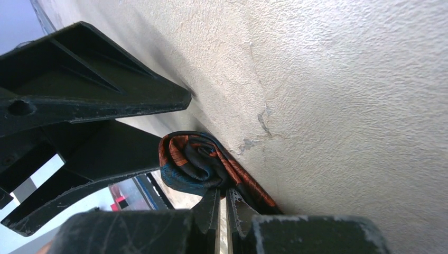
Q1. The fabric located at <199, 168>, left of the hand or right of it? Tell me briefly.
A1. Looks like left.

